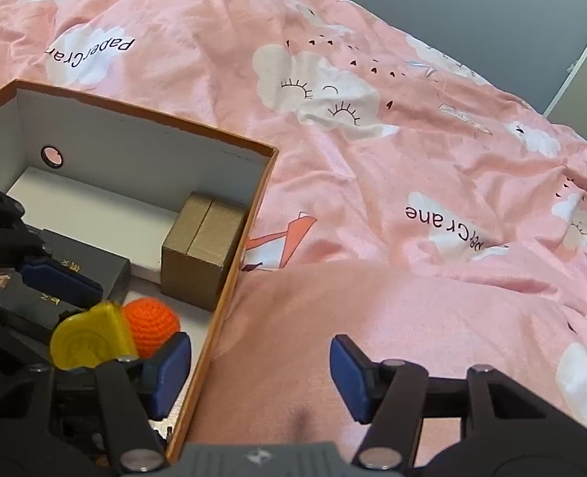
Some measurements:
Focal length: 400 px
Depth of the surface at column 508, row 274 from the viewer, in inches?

~14.0 in

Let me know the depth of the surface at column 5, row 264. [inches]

~5.9 in

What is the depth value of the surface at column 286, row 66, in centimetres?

~56.1 cm

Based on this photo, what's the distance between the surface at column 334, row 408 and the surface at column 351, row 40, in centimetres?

~74.9 cm

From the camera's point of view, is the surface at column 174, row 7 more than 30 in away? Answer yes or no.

no

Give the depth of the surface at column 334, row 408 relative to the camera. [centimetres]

~18.5 cm

